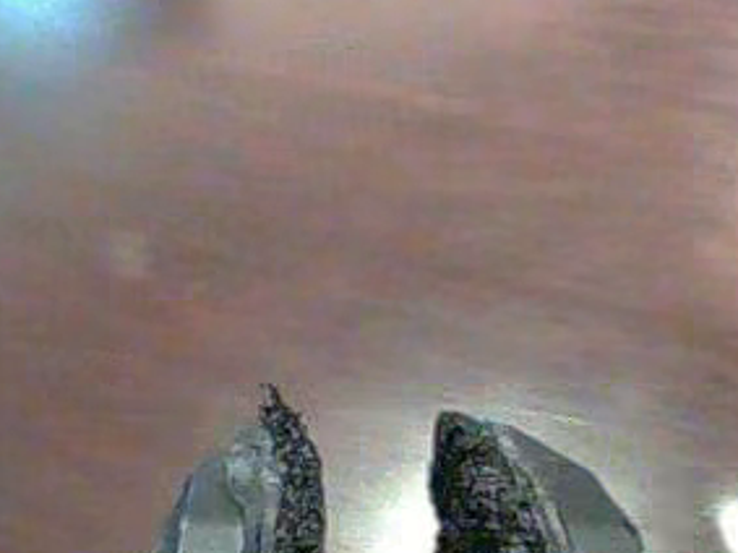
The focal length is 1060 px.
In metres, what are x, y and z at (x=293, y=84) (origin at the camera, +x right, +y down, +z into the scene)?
(-0.019, -0.046, 0.259)

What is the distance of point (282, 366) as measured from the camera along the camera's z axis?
183 mm

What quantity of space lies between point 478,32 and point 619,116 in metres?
0.052

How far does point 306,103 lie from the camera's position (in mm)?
252

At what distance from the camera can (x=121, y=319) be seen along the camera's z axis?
19.5cm

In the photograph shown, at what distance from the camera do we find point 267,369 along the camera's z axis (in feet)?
0.598

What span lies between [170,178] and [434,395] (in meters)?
0.087

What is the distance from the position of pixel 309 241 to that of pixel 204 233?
0.071 feet

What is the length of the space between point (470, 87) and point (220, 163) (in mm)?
62

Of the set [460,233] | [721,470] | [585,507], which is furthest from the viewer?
[460,233]

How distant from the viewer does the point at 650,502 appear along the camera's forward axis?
0.517 ft

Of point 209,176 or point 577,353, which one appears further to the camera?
point 209,176

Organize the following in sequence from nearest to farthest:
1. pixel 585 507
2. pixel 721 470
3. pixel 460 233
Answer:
1. pixel 585 507
2. pixel 721 470
3. pixel 460 233

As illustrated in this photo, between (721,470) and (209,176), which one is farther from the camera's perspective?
(209,176)

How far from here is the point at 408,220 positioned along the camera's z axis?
0.213 m

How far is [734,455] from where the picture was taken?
164 millimetres

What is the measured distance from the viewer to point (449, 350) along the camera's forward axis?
18.4cm

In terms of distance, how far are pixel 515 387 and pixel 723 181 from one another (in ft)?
0.237

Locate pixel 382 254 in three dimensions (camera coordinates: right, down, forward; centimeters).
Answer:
(0.2, -0.4, 20.6)

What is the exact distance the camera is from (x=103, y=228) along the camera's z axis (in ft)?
0.717

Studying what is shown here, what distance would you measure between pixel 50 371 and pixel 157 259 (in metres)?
0.034

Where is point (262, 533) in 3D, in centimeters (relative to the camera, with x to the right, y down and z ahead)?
(-0.9, 2.0, 8.4)
